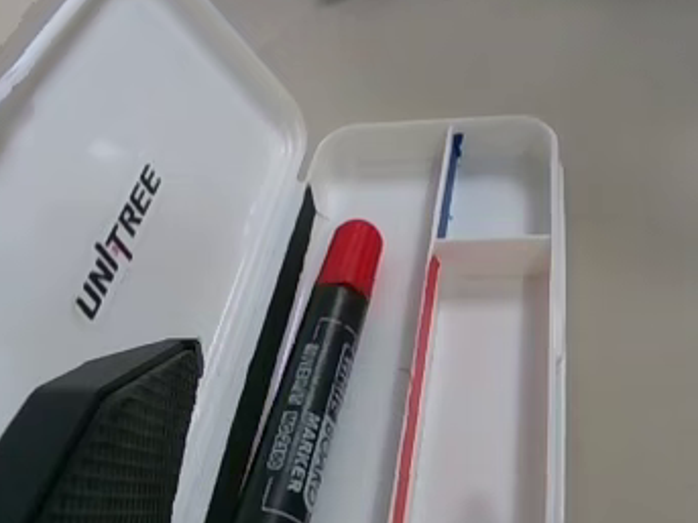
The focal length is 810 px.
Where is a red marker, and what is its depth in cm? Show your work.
Pixel: (296, 420)
Edges: (273, 404), (333, 424)
Size in the image = sqrt((333 - 273)**2 + (424 - 404)**2) = 63 px
True size ~ 1.8 cm
Distance = focal length * true size / size in the image = 810 * 1.8 / 63 = 23.1 cm
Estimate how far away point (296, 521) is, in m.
0.208
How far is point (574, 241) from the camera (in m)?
0.265
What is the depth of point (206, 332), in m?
0.218
